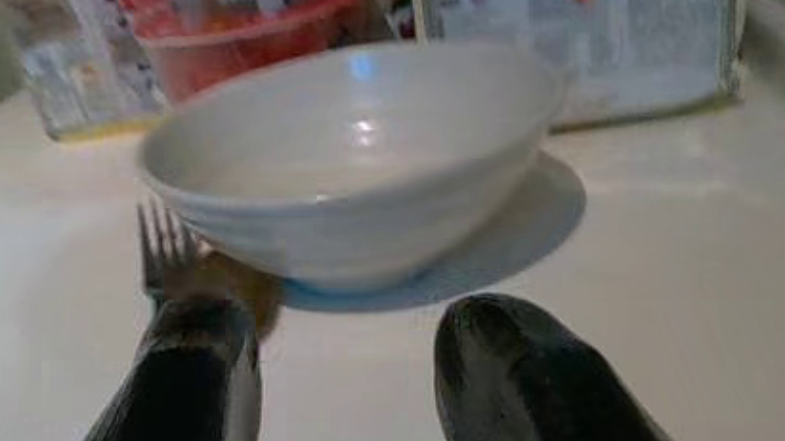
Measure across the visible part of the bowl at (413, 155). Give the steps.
Physical span ~ 12.1 cm
Edge pixels: (179, 211), (549, 124)
Span in pixels = sqrt((549 - 179)**2 + (211 - 124)**2) = 380 px
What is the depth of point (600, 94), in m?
0.359
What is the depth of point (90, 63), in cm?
50.3
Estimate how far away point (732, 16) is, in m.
0.334
